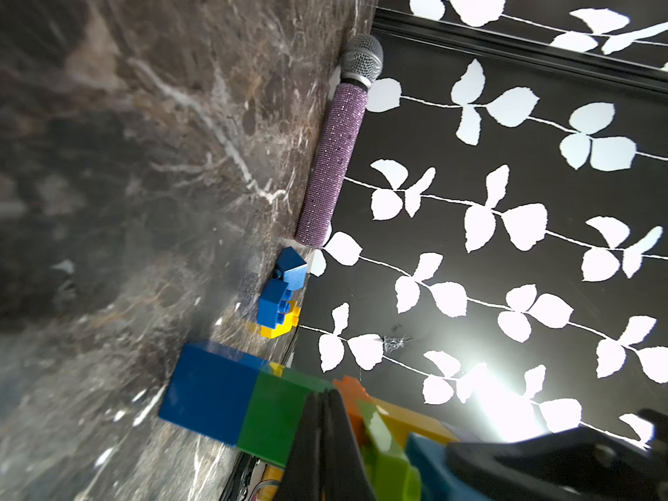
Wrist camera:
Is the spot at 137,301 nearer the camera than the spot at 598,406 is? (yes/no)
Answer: Yes.
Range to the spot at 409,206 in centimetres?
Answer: 71.2 cm.
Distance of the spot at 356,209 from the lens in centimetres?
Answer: 72.3 cm.
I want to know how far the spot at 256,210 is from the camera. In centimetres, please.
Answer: 18.3 cm.
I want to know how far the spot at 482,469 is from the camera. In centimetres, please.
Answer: 9.3 cm.
